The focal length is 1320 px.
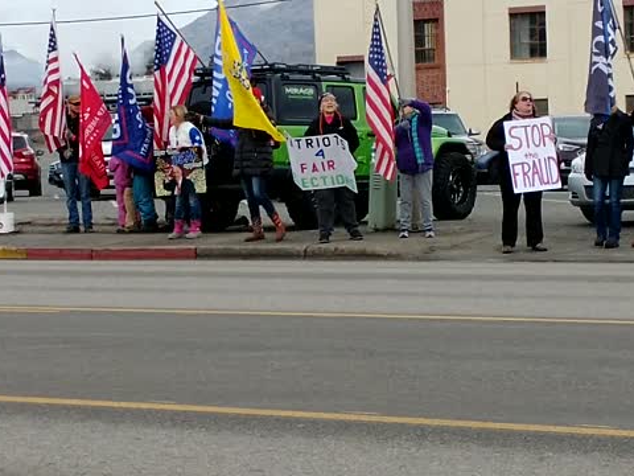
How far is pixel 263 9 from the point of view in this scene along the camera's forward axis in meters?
66.4

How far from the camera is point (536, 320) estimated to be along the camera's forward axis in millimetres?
10406

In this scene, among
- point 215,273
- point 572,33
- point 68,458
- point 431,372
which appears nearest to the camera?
point 68,458

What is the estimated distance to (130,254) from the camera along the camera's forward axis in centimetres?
1772

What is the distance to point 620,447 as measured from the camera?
6.34 metres

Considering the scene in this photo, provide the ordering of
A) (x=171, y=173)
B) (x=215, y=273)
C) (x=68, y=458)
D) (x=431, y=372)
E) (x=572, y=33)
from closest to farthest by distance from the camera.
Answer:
1. (x=68, y=458)
2. (x=431, y=372)
3. (x=215, y=273)
4. (x=171, y=173)
5. (x=572, y=33)

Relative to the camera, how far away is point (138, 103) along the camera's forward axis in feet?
66.1

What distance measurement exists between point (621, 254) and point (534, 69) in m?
38.0

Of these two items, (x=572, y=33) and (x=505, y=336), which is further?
(x=572, y=33)

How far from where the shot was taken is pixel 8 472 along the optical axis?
20.6 feet

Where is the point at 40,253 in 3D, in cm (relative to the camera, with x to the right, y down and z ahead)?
(-384, 21, 1841)

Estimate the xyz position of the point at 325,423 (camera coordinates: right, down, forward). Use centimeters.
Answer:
(5, 98, 702)

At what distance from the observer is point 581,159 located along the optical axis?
19372 millimetres

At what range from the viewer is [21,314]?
11.6 metres

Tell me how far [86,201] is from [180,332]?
9983 mm

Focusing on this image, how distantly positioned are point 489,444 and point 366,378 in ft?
5.77

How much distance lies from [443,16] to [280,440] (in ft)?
157

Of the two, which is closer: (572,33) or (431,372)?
(431,372)

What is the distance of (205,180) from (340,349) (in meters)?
9.32

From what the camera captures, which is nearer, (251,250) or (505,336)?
(505,336)

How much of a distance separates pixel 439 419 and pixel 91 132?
1347 centimetres

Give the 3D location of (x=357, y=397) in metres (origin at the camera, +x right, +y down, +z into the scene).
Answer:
(0.23, 0.92, 7.63)

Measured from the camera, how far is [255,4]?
200 ft
